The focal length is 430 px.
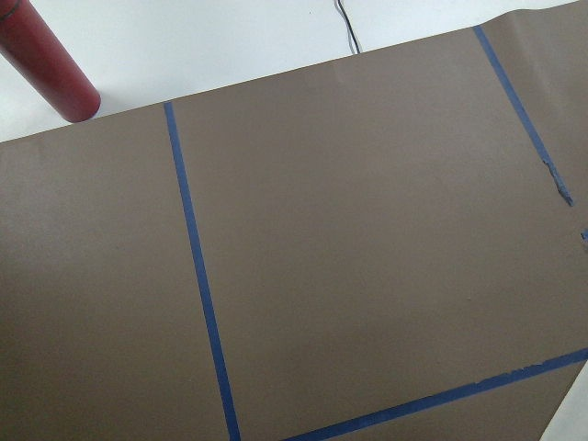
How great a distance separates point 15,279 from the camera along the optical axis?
1.484 feet

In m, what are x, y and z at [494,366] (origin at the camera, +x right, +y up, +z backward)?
(0.193, -0.138, -0.411)

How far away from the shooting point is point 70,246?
0.463 m

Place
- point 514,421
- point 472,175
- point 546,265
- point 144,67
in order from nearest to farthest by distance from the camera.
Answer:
point 514,421 → point 546,265 → point 472,175 → point 144,67

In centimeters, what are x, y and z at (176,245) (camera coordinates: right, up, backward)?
(-12.7, -2.5, -46.0)

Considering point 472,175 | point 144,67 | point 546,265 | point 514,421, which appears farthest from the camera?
point 144,67

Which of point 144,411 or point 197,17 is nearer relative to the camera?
point 144,411

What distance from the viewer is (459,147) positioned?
488 mm

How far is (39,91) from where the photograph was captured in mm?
555

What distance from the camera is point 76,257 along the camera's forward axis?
1.504 ft

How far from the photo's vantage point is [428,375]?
1.345 ft

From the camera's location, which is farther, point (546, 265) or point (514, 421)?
point (546, 265)

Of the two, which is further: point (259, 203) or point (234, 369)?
point (259, 203)

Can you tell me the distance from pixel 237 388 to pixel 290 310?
0.293 feet

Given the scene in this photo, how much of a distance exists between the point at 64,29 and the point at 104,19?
6.5cm

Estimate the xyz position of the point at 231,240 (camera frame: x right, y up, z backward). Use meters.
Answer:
(-0.068, -0.019, -0.460)

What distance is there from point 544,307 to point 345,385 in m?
0.214

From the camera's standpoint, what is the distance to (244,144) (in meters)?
0.497

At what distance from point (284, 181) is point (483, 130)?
0.238 metres

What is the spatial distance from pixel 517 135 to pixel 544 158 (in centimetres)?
3.9

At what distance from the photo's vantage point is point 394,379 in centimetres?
40.9

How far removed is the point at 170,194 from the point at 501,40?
447mm

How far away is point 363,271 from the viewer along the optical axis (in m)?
0.444
